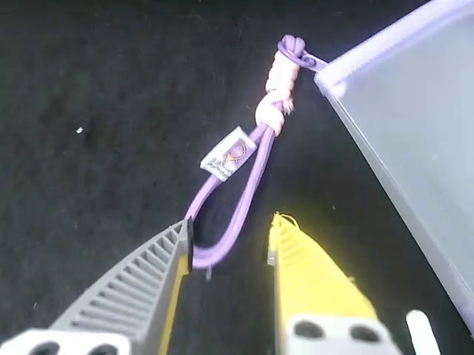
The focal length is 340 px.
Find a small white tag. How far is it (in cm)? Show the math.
Location: (235, 148)
Opposite edges: (211, 173), (248, 136)
Size in pixels = √((248 − 211)² + (173 − 136)²) = 52 px
Real size ≈ 3.1 cm
Distance = focal length × real size ÷ size in pixels = 340 × 3.1 ÷ 52 = 20.3 cm
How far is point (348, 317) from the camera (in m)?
0.08
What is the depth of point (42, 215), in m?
0.21
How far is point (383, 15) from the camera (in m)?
0.20
